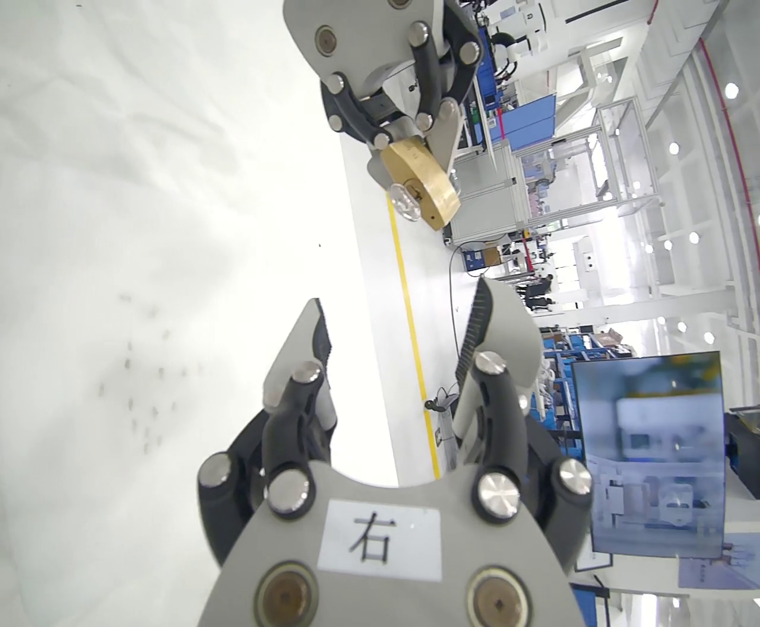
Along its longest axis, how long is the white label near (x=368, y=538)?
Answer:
0.9 in
